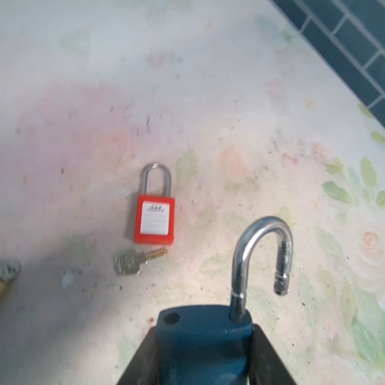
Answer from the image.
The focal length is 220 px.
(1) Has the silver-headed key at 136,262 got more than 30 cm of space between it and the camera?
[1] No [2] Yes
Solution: [1] No
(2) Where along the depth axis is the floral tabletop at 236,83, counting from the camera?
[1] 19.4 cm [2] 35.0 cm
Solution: [2] 35.0 cm
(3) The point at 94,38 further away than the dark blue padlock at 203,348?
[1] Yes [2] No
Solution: [1] Yes
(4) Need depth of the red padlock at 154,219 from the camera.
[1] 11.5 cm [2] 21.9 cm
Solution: [2] 21.9 cm
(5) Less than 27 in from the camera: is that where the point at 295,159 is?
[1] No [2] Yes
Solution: [2] Yes
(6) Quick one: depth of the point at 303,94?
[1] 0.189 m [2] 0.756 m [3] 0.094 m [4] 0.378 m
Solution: [4] 0.378 m
